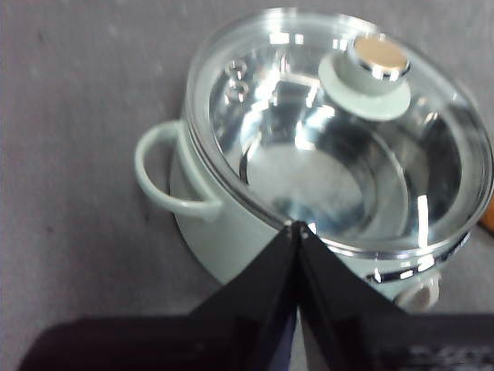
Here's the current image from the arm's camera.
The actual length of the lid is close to 0.234 meters.
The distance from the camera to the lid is 0.423 meters.
